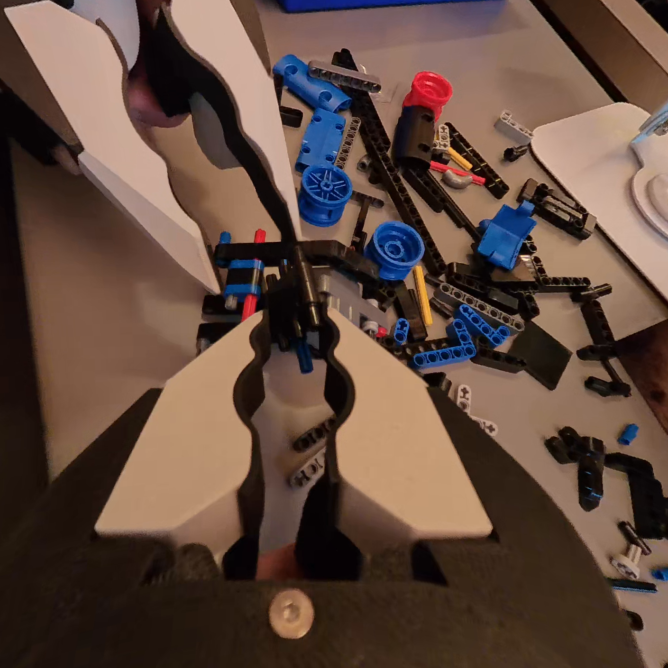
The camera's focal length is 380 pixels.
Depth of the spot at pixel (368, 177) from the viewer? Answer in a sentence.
The depth is 26.8 centimetres.
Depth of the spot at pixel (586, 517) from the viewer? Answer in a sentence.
The depth is 20.6 centimetres.
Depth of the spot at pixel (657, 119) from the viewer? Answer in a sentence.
The depth is 34.4 centimetres.
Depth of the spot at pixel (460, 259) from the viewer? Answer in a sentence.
The depth is 26.0 centimetres.
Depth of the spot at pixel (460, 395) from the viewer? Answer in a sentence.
The depth is 21.1 centimetres.
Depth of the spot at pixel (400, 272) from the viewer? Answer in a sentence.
The depth is 22.8 centimetres.
